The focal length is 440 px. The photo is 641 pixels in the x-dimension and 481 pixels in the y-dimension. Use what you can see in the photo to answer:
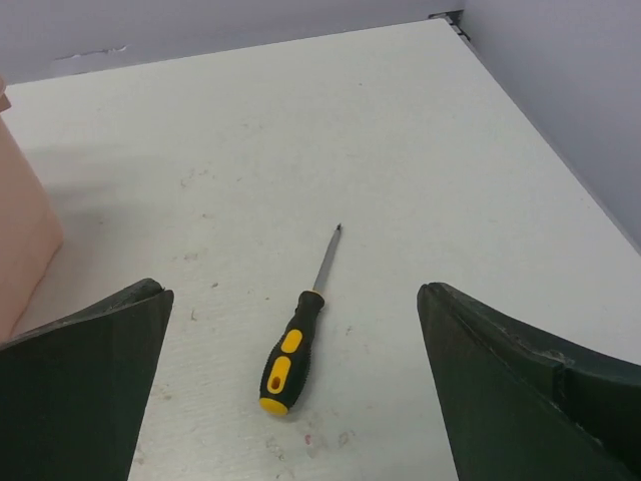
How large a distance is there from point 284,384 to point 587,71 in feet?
1.20

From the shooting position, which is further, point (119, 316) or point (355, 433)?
point (355, 433)

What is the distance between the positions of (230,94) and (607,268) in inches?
15.59

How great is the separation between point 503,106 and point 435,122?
7.5 centimetres

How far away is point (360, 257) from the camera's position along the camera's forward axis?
1.090 feet

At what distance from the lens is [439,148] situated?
41.0 cm

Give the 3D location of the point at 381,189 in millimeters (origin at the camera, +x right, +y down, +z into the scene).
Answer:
(52, -44, 378)

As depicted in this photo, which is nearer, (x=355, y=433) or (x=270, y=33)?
(x=355, y=433)

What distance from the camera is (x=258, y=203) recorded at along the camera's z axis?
0.37 metres

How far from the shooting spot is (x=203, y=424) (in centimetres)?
25.7

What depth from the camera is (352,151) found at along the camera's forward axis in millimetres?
412

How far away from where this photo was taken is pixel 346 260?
0.33 meters

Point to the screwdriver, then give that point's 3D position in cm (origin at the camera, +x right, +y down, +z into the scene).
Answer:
[290, 351], at (-1.8, 6.6, 26.0)

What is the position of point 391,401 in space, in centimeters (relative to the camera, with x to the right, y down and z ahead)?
(4.2, 9.6, 26.2)

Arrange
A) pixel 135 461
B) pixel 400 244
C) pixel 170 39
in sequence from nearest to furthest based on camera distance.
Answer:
1. pixel 135 461
2. pixel 400 244
3. pixel 170 39

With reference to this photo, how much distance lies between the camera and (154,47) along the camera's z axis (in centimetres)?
55.8

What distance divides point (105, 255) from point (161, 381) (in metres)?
0.13

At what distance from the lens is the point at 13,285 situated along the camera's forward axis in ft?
0.99
